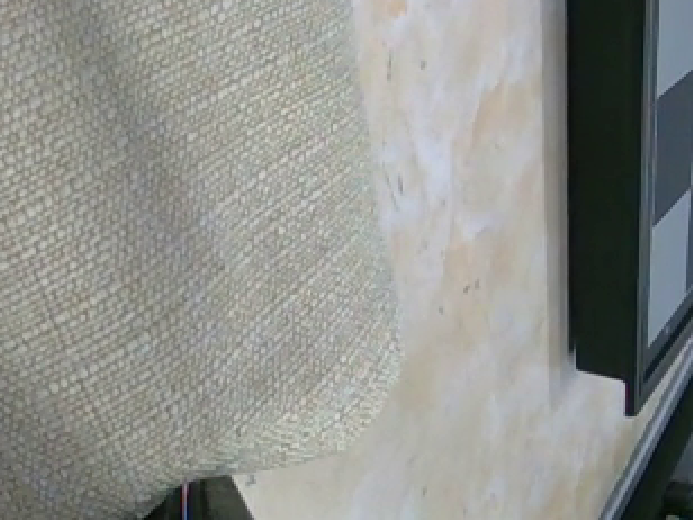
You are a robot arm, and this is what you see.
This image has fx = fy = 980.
**Question:** Depth reading at the point at 160,516? Answer in cm. Just the number.
**Answer:** 11.1

**Question:** The point at 658,262 is how far from the camera? Answer in cm. Just the number.
**Answer:** 29.3

**Question:** Give me the depth of the point at 185,316. Answer in cm. Just the number.
**Answer:** 11.6

**Question:** What depth would a depth sensor at the camera report for the point at 68,32? Answer in cm. Just the number.
**Answer:** 10.2

**Question:** How far away from the viewer does the point at 43,417 sit? Answer in cm. Just the number.
**Answer:** 10.3

**Question:** Estimate depth: the point at 500,129. Answer in cm. Just the number.
**Answer:** 24.0

